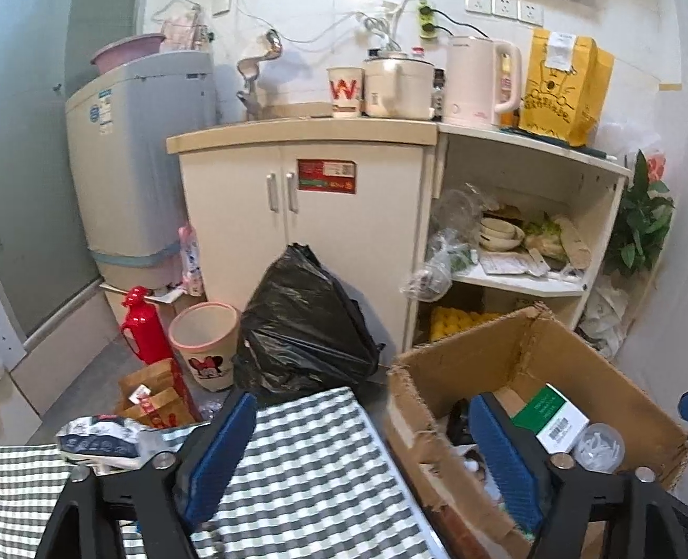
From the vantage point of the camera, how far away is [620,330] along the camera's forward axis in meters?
0.827

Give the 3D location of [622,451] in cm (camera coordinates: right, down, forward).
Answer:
(30.8, 18.2, 21.9)

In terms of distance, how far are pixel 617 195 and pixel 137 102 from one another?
4.317 feet

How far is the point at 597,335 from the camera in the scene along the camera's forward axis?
0.851 metres

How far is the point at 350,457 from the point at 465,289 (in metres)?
0.953

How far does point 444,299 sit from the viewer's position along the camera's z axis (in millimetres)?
1149

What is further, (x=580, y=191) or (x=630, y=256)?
(x=580, y=191)

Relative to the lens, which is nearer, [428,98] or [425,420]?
[425,420]

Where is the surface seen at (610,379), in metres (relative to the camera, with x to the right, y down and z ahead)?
(0.299, 0.106, 0.260)

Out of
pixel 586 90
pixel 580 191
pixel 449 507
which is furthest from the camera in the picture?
pixel 580 191

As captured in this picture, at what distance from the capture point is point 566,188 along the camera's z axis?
0.878 meters

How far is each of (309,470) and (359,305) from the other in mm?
611

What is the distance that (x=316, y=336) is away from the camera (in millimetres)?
785

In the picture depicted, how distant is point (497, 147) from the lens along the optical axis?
91.5cm

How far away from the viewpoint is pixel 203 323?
40.62 inches

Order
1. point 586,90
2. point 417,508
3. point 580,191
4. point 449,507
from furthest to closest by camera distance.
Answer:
point 580,191, point 586,90, point 417,508, point 449,507

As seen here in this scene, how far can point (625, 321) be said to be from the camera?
0.826 metres

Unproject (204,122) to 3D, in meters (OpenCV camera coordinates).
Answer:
(-0.506, -0.577, 1.004)

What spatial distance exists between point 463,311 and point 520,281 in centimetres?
35.4

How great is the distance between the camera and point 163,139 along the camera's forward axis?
2.773 feet

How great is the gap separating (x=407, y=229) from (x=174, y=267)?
0.789 meters

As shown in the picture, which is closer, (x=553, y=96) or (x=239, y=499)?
(x=239, y=499)

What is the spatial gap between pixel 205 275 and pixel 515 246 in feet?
3.222
